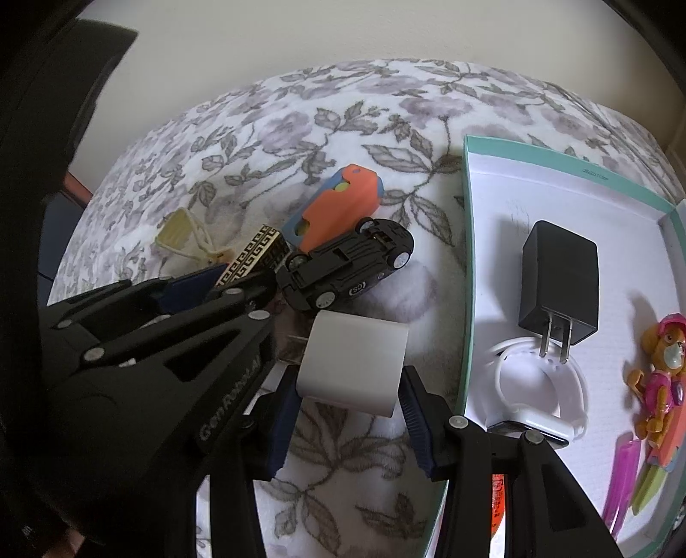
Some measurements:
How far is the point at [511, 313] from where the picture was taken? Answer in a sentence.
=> It's about 12.3 centimeters away.
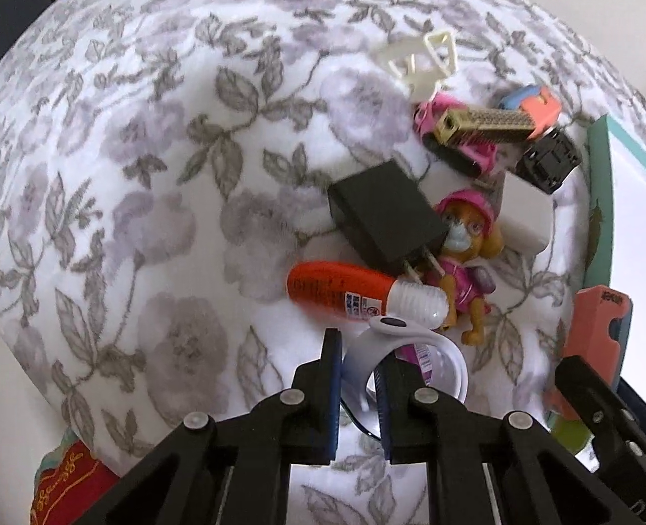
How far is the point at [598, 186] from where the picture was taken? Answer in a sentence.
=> It's about 17.9 centimeters away.
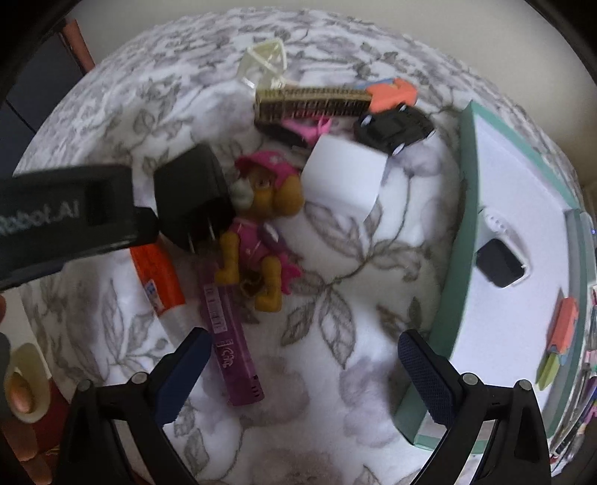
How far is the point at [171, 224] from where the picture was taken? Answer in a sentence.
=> It's about 10.1 centimeters away.
